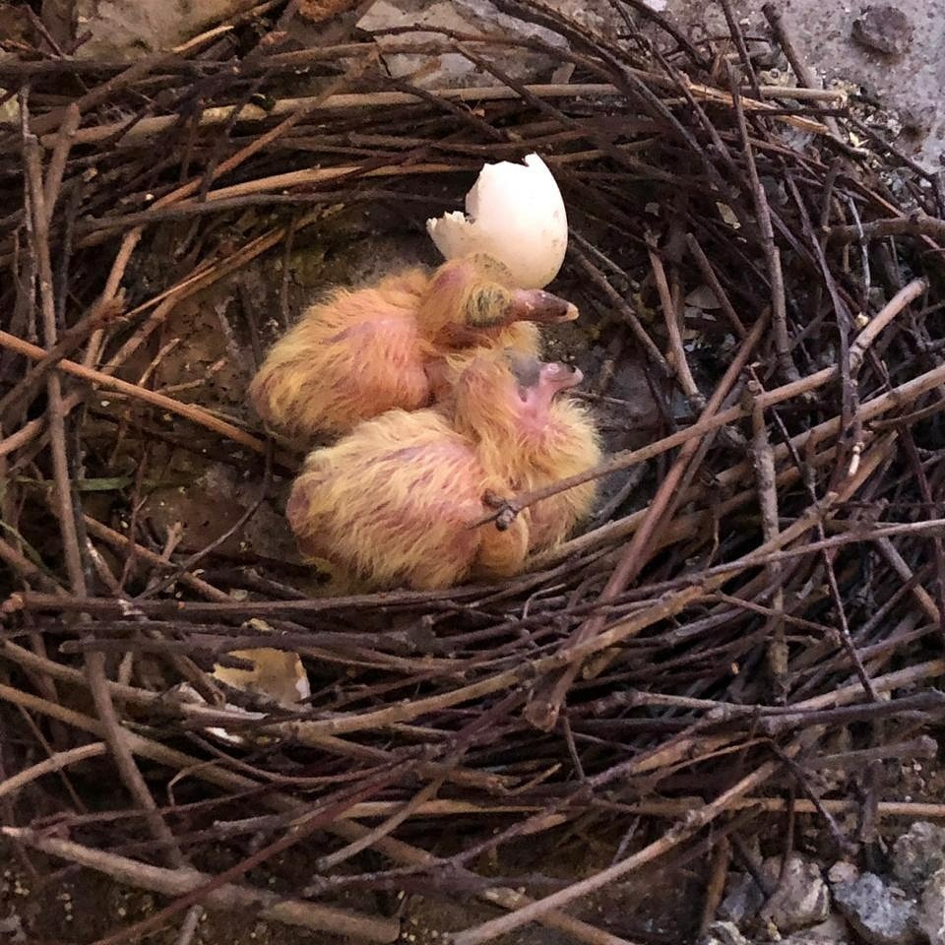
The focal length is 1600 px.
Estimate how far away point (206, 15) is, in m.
0.38
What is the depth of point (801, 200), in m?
0.37
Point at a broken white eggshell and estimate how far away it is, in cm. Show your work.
Pixel: (510, 221)
Edge pixels: (428, 220), (567, 224)
Size in the image = sqrt((567 - 428)^2 + (224 - 220)^2) = 139 px
Actual size ≈ 3.0 cm
Distance = focal length * actual size / size in the image = 1600 * 3.0 / 139 = 34.5 cm
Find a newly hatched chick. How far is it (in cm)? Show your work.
Pixel: (394, 344)
Edge pixels: (252, 400), (556, 296)
Size in the image = sqrt((556 - 252)^2 + (400 - 296)^2) = 321 px
Actual size ≈ 6.9 cm
Distance = focal length * actual size / size in the image = 1600 * 6.9 / 321 = 34.4 cm
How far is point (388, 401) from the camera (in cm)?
34.5
